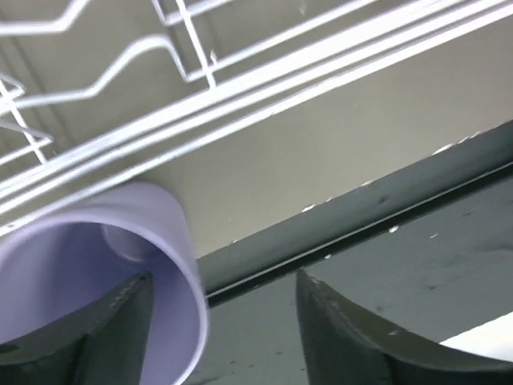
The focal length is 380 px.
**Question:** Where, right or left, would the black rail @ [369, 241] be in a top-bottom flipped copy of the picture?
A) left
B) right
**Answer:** B

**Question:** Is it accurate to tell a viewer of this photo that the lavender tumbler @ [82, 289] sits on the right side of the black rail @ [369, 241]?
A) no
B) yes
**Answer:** A

